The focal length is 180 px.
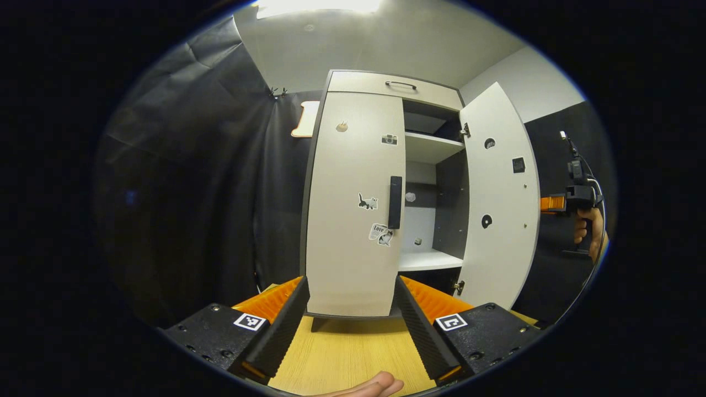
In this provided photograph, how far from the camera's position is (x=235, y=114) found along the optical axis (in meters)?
0.551

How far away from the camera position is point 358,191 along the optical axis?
44.2 cm

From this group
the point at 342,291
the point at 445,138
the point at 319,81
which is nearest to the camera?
the point at 342,291

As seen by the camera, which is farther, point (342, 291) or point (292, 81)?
point (292, 81)

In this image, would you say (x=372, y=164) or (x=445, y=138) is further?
(x=445, y=138)

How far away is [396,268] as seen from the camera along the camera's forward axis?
0.432 metres

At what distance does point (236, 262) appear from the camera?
66.1cm

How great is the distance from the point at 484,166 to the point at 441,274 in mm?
484

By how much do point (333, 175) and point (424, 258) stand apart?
440 millimetres

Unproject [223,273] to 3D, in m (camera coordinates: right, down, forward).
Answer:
(-0.559, 0.355, 0.547)

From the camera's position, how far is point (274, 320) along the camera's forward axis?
71 mm

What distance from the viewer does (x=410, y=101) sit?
1.599 feet

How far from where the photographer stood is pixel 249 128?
0.699 metres

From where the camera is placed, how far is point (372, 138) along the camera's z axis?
17.94 inches

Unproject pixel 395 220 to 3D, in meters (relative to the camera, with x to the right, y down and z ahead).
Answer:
(0.102, 0.051, 0.408)

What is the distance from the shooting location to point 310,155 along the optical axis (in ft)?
1.462

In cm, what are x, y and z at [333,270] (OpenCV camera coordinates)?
(-5.1, 20.7, 43.1)

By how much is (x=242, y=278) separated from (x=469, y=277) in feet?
3.190

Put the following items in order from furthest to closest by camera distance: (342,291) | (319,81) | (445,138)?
(319,81) > (445,138) > (342,291)

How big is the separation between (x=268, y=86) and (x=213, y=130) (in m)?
0.577

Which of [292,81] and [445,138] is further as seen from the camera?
[292,81]

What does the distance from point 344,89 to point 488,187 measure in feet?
1.826

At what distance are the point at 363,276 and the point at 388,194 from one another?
0.256m
